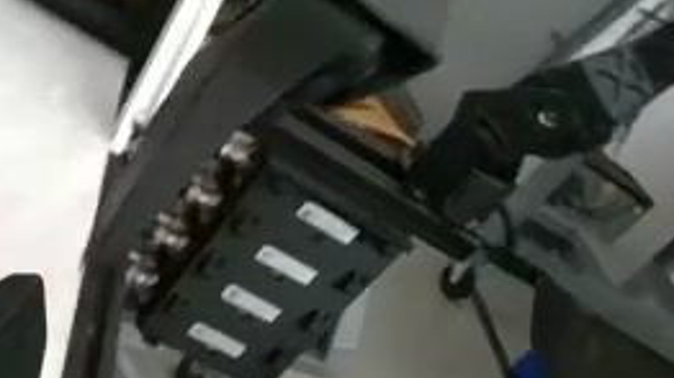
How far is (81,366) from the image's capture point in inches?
11.50

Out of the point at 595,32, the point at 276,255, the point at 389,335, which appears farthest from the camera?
the point at 389,335

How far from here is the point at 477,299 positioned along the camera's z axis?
289.9 cm

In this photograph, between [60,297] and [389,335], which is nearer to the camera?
[60,297]

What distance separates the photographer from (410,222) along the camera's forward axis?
0.593 metres

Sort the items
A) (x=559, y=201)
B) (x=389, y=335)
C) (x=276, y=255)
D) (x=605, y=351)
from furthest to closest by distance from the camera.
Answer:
(x=559, y=201) → (x=389, y=335) → (x=276, y=255) → (x=605, y=351)

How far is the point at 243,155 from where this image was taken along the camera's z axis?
1.854 feet

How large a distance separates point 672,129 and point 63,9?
10.223 ft

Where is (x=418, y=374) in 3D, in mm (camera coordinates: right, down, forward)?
(201, 485, 2259)

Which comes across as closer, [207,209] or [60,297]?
[60,297]

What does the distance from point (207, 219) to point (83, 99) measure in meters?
0.171

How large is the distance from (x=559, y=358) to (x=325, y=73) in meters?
0.102

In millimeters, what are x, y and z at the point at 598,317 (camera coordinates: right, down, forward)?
(28, 14, 97)

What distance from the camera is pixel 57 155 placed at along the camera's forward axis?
0.378 metres

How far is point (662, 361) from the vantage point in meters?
0.087

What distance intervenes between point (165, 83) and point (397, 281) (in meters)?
2.208

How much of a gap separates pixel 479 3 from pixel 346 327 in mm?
469

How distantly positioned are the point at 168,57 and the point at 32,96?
79 mm

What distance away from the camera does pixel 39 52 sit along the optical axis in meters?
0.437

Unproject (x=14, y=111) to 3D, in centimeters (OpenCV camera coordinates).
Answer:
(-15.5, -3.7, 38.2)

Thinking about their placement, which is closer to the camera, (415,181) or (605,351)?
(605,351)

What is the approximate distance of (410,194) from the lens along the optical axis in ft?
1.971

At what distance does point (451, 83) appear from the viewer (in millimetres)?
1120
